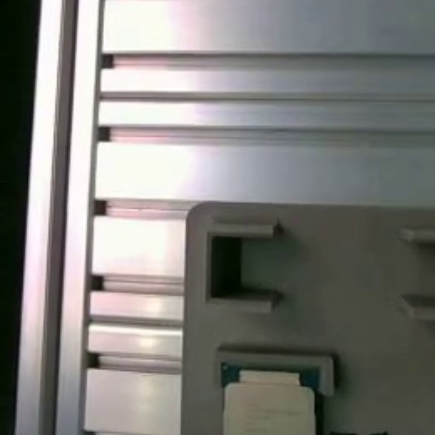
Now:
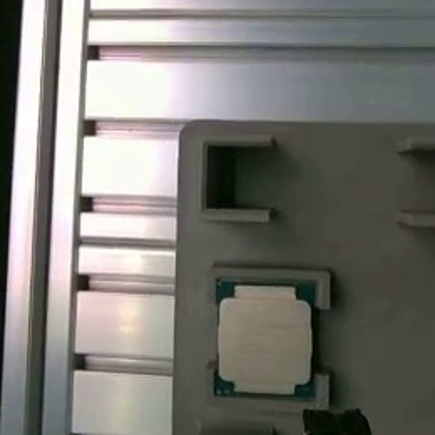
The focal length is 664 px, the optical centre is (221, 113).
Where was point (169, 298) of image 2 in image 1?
[177, 379]
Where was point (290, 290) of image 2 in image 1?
[294, 376]
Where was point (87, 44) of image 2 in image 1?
[98, 125]
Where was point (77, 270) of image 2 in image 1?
[87, 348]
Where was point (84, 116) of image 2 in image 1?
[94, 196]
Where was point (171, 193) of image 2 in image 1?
[180, 274]
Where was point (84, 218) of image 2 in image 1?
[94, 296]
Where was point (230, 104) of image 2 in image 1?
[237, 186]
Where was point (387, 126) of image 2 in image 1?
[391, 211]
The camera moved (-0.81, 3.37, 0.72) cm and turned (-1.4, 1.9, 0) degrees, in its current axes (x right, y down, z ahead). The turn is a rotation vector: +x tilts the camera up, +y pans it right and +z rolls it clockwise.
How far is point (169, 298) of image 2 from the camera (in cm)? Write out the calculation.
Same point in image 1: (177, 379)
Lens distortion: small
Without the rotation = (177, 379) rotated by (1.4, -1.9, 0) degrees = (155, 361)
Shift in y = 361 - 298 = 63 px
Pixels from centre = 361 - 113 = 248 px
Depth = (focal length × move down - pixels from centre × move ahead) / shift = (664 × 3.37 - 248 × 0.72) / 63 = (2237.68 - 178.56) / 63 = 2059.12 / 63 = 32.7 cm
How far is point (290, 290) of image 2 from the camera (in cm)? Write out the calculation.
Same point in image 1: (294, 376)
Lens distortion: small
Without the rotation = (294, 376) rotated by (1.4, -1.9, 0) degrees = (271, 357)
Shift in y = 357 - 290 = 67 px
Pixels from centre = 357 - 113 = 244 px
Depth = (focal length × move down - pixels from centre × move ahead) / shift = (664 × 3.37 - 244 × 0.72) / 67 = (2237.68 - 175.68) / 67 = 2062 / 67 = 30.8 cm
